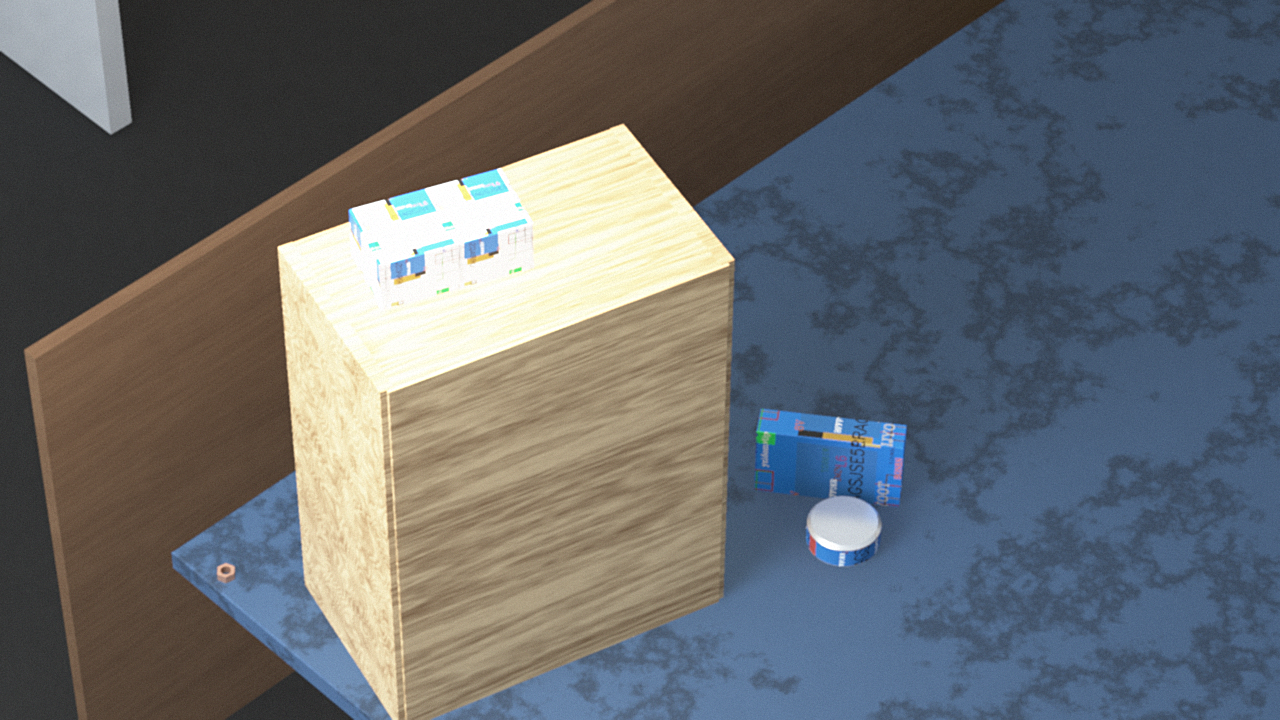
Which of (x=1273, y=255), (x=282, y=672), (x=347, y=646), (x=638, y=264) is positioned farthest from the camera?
(x=282, y=672)

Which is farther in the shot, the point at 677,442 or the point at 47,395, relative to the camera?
the point at 47,395

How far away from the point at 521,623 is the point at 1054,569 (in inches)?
24.98

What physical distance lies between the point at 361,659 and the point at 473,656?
143 mm

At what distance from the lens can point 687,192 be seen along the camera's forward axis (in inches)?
206.34

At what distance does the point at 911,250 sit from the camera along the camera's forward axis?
4804 mm

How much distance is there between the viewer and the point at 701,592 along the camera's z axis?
4.36m

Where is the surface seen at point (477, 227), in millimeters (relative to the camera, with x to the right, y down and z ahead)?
(-166, -135, 3964)

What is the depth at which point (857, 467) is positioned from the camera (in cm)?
445.8

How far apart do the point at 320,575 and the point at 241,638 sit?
2.382 feet

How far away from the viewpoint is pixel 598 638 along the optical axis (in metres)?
4.32

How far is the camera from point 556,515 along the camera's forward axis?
13.596 feet

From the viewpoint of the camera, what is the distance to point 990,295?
15.577ft

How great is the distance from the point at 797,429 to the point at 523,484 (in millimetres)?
475

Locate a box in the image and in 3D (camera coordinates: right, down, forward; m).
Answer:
(441, 239), at (-0.202, -0.123, 3.951)

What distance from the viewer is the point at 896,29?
5.41 meters

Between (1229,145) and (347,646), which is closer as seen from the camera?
(347,646)

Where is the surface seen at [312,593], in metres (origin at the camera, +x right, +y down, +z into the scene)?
(-0.370, 0.264, 4.387)
